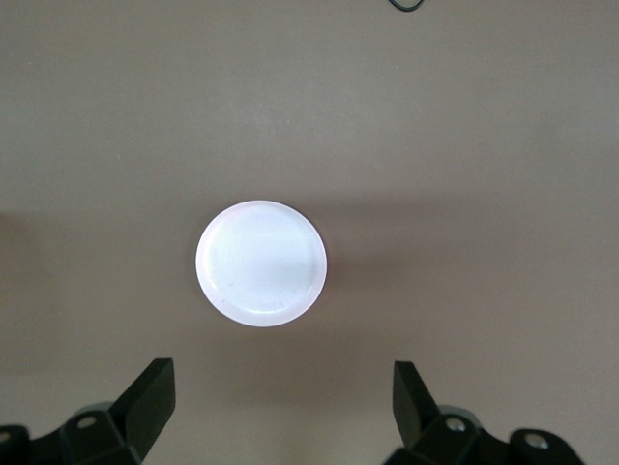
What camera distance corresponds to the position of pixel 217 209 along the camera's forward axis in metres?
0.534

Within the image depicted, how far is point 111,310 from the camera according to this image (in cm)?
56.4

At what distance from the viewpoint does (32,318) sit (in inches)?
22.30

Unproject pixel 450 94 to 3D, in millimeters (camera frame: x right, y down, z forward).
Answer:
(187, -188, 503)

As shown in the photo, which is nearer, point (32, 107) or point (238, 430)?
point (32, 107)

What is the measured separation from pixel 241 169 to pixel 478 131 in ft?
1.087

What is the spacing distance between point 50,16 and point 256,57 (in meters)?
0.272

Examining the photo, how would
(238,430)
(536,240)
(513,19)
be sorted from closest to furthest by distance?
(513,19) < (536,240) < (238,430)

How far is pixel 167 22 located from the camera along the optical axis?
1.594 ft

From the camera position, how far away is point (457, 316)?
564mm

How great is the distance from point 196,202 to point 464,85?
40.2cm

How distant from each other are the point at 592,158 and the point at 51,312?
0.821 m

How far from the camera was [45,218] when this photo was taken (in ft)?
1.759

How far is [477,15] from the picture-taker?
1.585 feet

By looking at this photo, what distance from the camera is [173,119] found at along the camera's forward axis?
510 millimetres

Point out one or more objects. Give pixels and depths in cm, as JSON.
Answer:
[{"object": "pink plate", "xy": [261, 263], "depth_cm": 54.5}]

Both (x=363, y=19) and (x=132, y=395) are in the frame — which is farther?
(x=363, y=19)

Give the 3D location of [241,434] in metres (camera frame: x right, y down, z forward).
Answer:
(-0.115, 0.326, 0.605)
